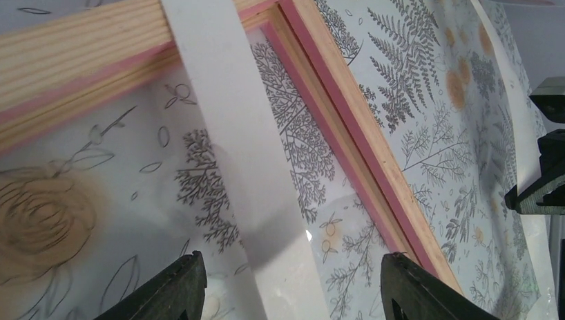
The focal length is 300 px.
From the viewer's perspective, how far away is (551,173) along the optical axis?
0.267 meters

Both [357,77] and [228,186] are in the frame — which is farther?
[357,77]

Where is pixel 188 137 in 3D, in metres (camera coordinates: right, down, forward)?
(-0.036, -0.008, 0.115)

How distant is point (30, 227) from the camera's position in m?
0.083

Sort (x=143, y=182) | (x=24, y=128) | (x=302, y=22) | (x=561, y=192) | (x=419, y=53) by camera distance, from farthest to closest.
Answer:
(x=561, y=192), (x=419, y=53), (x=302, y=22), (x=143, y=182), (x=24, y=128)

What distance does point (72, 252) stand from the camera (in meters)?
0.088

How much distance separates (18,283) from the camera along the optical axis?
8.0 centimetres

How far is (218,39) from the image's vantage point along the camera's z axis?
0.102 meters

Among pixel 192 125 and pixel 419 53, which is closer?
pixel 192 125

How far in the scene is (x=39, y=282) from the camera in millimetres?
83

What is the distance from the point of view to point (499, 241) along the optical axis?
1.007 feet

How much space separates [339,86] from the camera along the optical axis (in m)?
0.146

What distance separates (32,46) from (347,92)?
0.120 meters

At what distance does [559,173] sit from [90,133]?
1.161ft

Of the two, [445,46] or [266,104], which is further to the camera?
[445,46]

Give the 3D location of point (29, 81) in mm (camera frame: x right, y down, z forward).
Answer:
(-62, -19, 73)

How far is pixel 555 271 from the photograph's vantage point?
43.3 cm

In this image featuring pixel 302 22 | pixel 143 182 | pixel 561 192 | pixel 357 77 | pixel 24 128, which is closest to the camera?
pixel 24 128

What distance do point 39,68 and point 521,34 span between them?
2.098ft

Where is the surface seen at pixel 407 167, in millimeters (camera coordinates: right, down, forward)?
(89, 5, 213)

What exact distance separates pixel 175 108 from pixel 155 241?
0.160 ft

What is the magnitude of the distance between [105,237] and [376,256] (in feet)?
0.470
